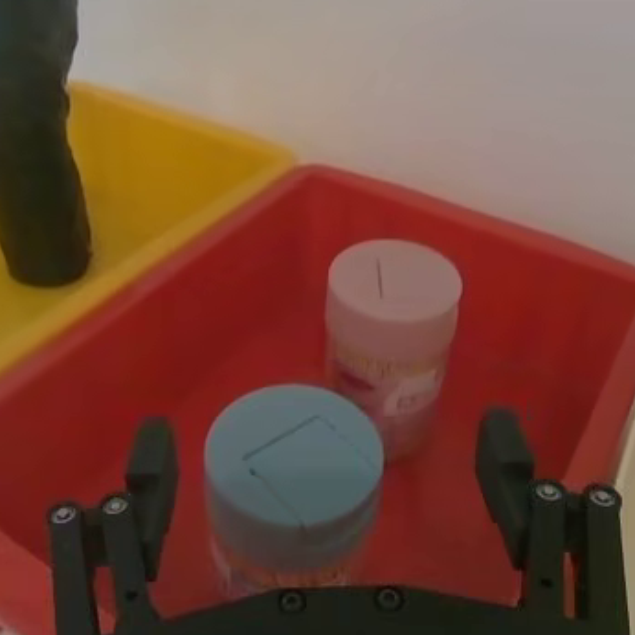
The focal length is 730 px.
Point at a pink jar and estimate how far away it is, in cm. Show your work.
Pixel: (393, 331)
Opposite edges: (325, 338), (448, 357)
Size in the image = sqrt((448 - 325)**2 + (357 - 338)**2) = 124 px
Physical size ~ 4.2 cm
Depth = focal length * physical size / size in the image = 730 * 4.2 / 124 = 24.7 cm
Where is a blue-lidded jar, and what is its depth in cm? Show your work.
Pixel: (292, 479)
Opposite edges: (294, 384), (294, 575)
Size in the image = 575 - 384 = 191 px
Physical size ~ 4.9 cm
Depth = focal length * physical size / size in the image = 730 * 4.9 / 191 = 18.7 cm
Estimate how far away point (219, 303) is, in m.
0.303
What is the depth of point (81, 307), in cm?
26.1
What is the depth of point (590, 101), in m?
0.315
